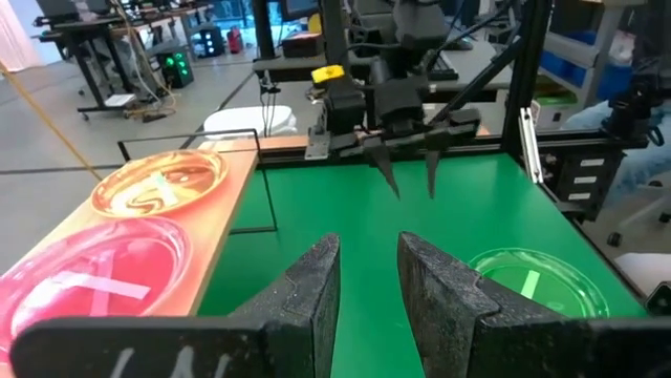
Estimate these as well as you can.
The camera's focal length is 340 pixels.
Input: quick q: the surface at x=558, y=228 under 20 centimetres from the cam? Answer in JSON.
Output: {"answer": false}
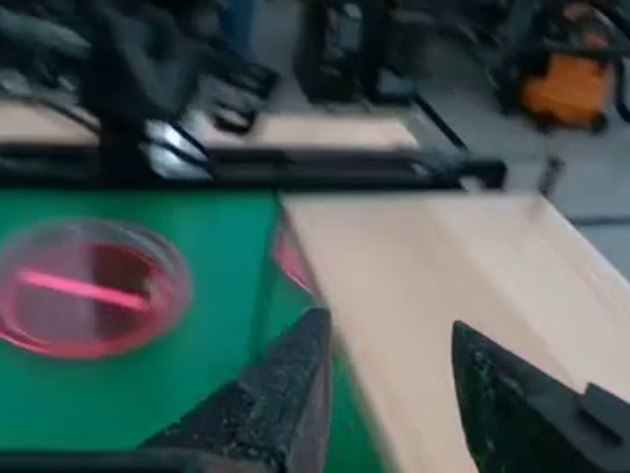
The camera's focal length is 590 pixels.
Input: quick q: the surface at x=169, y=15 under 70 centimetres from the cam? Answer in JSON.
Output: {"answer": true}
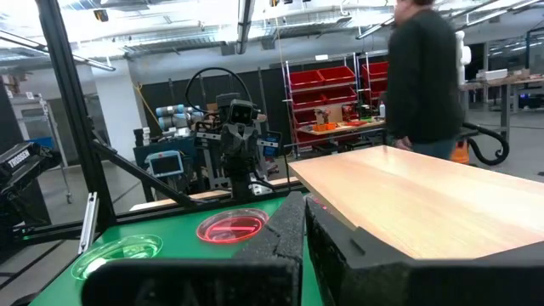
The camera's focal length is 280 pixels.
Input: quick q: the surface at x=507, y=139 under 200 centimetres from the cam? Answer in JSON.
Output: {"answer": false}
